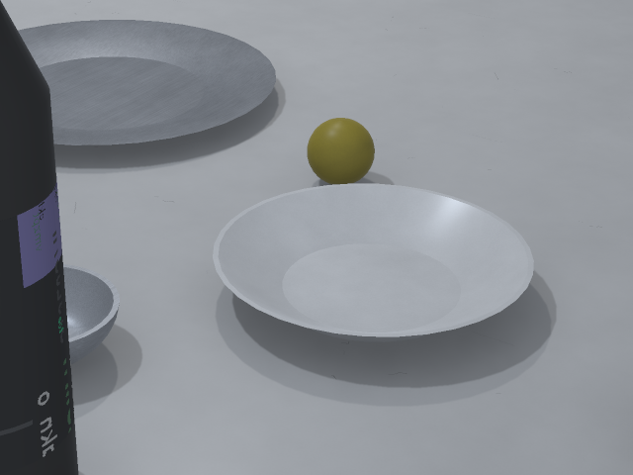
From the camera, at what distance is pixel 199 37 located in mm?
1083

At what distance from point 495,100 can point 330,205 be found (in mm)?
246

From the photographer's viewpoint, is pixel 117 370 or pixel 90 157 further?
pixel 90 157

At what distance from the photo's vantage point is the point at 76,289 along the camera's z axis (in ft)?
2.379

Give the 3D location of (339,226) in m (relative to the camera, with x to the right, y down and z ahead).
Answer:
(0.014, -0.007, 0.812)

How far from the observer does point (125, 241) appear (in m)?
0.810

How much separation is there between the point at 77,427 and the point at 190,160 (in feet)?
0.987

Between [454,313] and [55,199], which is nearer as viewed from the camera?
[55,199]

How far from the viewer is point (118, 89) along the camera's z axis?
100.9 cm

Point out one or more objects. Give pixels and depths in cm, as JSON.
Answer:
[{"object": "ball", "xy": [340, 151], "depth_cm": 85.6}]

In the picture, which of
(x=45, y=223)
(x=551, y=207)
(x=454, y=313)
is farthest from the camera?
(x=551, y=207)

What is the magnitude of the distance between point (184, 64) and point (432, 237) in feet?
1.076

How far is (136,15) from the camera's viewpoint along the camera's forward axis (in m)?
1.168

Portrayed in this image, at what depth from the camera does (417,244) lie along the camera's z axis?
80.1 cm

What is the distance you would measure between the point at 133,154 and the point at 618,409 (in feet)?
1.280

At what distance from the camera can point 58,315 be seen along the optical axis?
548 millimetres

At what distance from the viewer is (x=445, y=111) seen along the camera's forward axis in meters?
0.995

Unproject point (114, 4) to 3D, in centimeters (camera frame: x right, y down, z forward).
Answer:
(-17.4, -20.0, 119.3)
